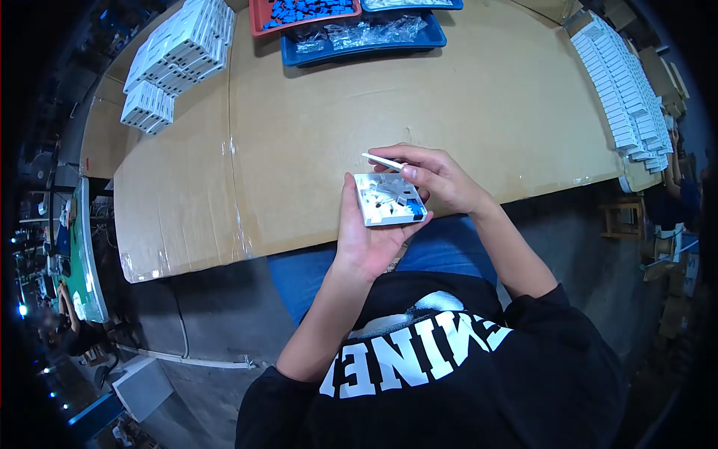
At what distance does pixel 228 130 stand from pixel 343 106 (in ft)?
0.857

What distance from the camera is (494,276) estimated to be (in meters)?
0.424

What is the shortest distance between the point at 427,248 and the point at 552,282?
0.272 metres

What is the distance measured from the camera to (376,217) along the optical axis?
0.971 feet

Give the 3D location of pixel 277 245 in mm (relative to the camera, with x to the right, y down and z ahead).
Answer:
(-169, 28, 421)

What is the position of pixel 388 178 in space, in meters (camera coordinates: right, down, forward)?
(0.034, -0.078, 0.338)

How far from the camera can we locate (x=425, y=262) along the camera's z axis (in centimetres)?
45.9

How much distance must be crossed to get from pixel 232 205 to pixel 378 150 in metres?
0.320

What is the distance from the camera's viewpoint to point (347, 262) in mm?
287

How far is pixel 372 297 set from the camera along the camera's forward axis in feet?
1.278

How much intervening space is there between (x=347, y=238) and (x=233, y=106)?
419 mm

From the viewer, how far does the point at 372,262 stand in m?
0.292

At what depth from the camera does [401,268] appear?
19.12 inches

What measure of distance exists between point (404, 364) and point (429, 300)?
145 mm

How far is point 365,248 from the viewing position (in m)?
0.292

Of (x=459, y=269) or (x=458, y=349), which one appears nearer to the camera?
(x=458, y=349)

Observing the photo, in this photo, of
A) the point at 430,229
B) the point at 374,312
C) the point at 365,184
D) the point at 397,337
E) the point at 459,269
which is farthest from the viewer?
the point at 430,229

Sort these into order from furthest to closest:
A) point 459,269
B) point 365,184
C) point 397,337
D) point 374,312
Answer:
point 459,269 → point 374,312 → point 365,184 → point 397,337

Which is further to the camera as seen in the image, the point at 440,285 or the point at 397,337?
the point at 440,285

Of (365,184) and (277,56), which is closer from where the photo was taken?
(365,184)

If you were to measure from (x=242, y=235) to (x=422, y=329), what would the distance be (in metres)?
0.376

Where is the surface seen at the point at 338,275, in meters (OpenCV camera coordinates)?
(-0.035, 0.058, 0.291)

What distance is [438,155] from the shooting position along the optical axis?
0.903 ft
